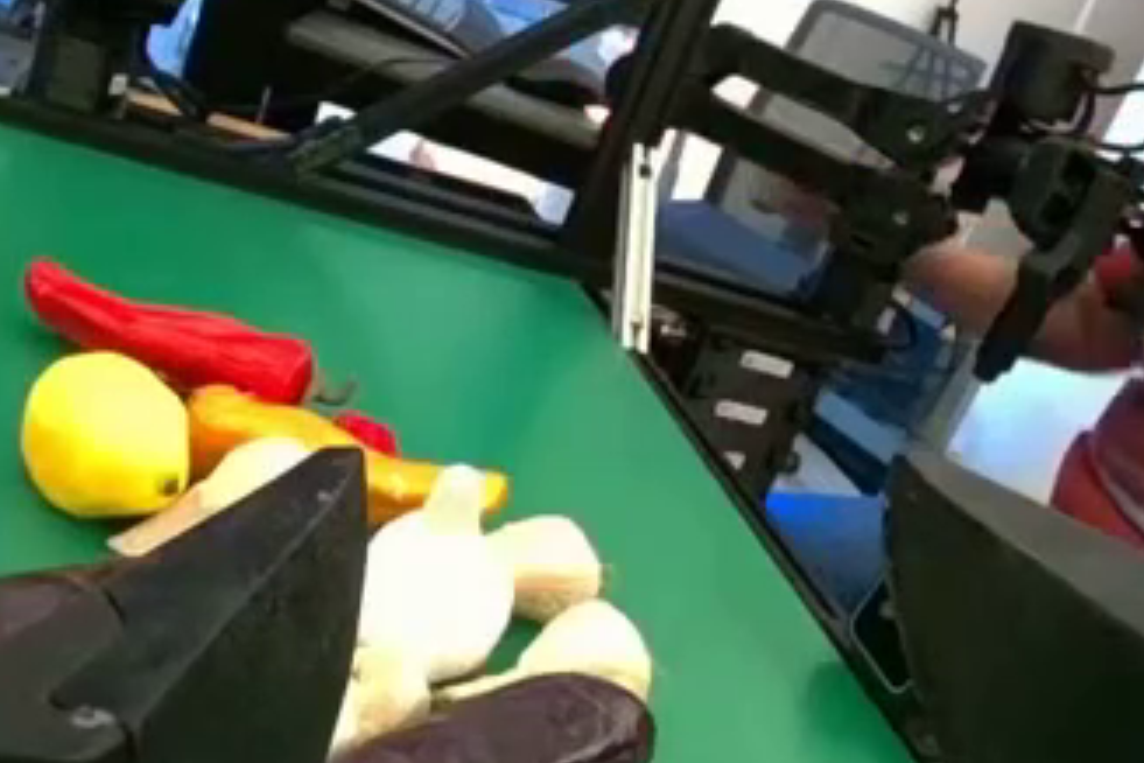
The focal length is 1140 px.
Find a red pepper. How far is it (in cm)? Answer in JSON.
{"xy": [201, 348], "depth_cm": 46.2}
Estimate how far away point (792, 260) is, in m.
0.98
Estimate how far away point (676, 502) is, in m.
0.56
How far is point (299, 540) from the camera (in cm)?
8.2
